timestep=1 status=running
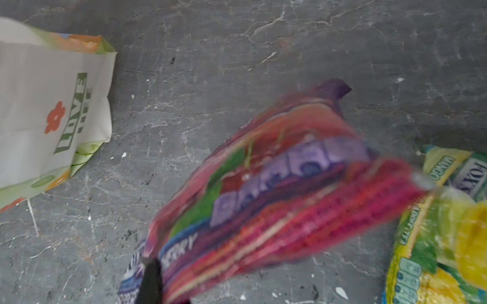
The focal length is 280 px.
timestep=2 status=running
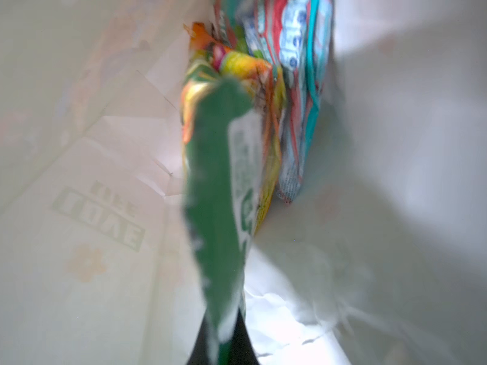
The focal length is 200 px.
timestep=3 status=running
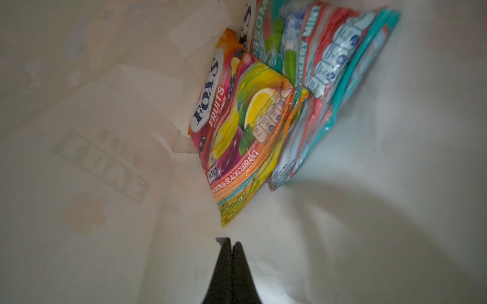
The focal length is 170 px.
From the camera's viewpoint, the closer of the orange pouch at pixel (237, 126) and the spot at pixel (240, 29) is the orange pouch at pixel (237, 126).
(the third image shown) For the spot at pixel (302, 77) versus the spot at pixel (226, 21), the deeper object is the spot at pixel (226, 21).
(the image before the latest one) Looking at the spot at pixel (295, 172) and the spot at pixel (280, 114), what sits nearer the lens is the spot at pixel (280, 114).
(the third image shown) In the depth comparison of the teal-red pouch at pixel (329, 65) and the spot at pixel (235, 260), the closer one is the spot at pixel (235, 260).
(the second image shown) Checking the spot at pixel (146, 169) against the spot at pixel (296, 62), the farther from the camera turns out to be the spot at pixel (146, 169).
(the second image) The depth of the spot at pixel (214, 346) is 6.1 centimeters.
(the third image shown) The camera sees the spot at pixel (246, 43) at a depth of 16.8 centimeters.
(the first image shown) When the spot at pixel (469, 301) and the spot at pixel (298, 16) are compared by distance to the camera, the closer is the spot at pixel (469, 301).
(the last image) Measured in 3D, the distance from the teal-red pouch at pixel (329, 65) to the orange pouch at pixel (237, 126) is 7.7 centimeters.
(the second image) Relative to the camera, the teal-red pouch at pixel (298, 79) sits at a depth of 12.3 centimeters.
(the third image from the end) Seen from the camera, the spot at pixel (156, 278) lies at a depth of 8.3 centimeters.
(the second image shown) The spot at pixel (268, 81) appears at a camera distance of 12.2 centimeters.
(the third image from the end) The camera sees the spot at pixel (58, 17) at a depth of 37.0 centimeters.
